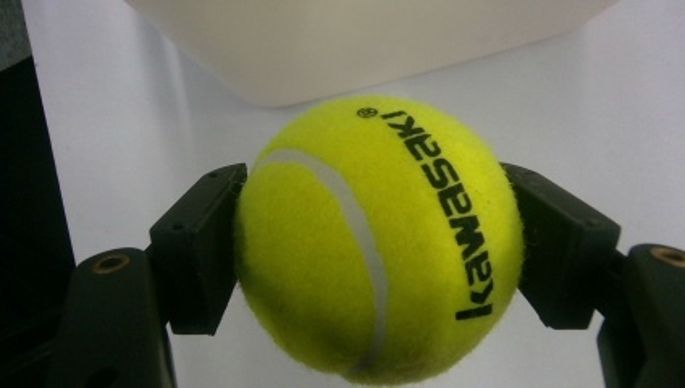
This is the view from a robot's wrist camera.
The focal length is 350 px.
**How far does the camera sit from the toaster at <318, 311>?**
can't see any toaster

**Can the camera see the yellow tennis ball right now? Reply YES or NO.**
YES

